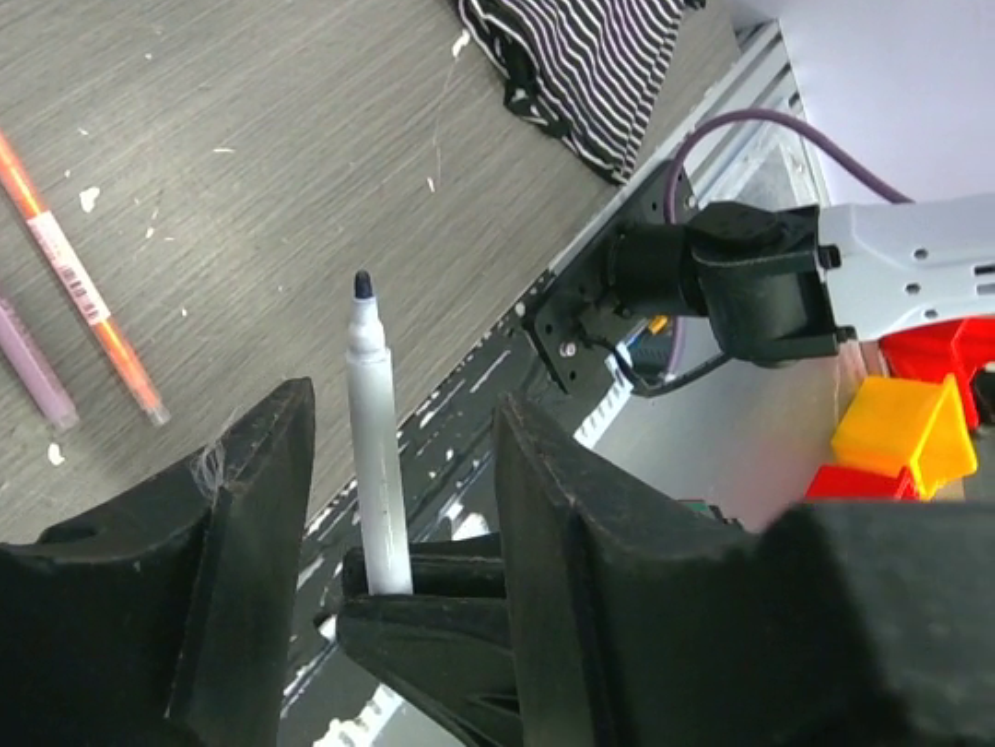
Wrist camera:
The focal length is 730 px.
(1) how far to the orange pen @ [6, 165] from the fingertips
Solution: 0.209 metres
(2) Distance of the white pen @ [371, 360] from the gripper fingertips?
Solution: 0.015 metres
